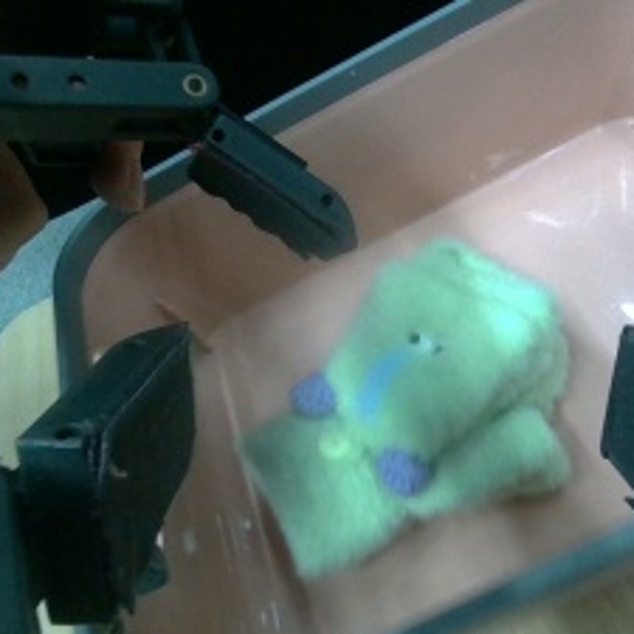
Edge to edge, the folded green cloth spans 8 centimeters.
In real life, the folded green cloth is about 12 centimeters long.
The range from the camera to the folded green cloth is 19 centimeters.
